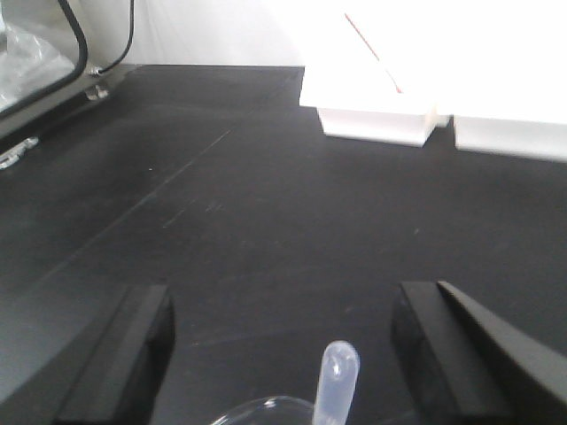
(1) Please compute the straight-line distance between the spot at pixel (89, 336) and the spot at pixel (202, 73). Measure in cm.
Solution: 83.5 cm.
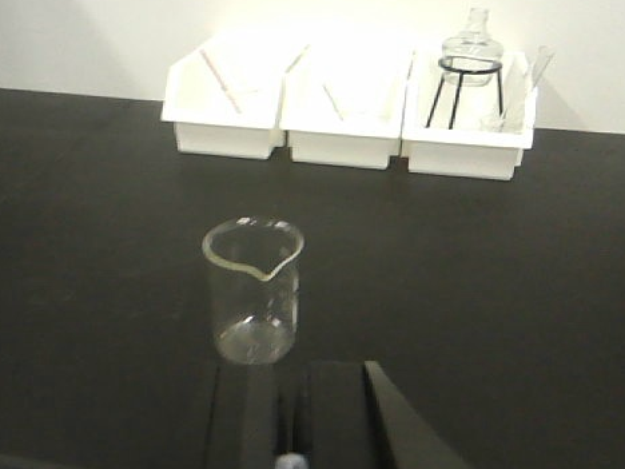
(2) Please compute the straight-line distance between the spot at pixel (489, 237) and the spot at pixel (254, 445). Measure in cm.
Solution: 66.4 cm.
